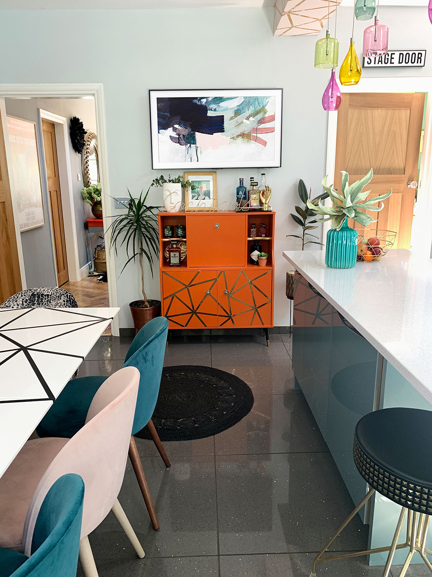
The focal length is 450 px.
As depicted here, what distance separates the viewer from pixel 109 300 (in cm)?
446

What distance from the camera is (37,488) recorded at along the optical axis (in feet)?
3.80

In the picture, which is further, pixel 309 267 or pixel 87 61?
pixel 87 61

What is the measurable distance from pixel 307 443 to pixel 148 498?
1045 millimetres

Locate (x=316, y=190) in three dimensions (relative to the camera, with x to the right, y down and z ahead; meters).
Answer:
(0.93, -0.91, 4.17)

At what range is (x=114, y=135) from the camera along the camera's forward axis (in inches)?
157

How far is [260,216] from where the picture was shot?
13.8ft

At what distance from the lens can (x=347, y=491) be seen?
7.12 feet

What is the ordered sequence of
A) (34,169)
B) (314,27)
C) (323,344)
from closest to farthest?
(323,344) → (314,27) → (34,169)

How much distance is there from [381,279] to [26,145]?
4232mm

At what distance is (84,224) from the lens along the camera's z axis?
7207 mm

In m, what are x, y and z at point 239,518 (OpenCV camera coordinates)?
(0.11, 1.03, 2.00)

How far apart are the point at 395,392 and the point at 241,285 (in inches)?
94.3

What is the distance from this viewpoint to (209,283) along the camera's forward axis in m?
3.97

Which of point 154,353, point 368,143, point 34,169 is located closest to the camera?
point 154,353

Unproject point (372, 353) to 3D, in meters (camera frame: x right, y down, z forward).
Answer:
(0.59, 0.24, 1.69)

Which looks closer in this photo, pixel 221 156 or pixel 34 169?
pixel 221 156

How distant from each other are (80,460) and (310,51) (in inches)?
153

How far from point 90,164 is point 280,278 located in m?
4.40

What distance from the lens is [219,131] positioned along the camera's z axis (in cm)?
397

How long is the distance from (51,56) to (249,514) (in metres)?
3.85

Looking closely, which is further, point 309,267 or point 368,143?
point 368,143

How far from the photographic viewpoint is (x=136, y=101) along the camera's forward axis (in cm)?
395
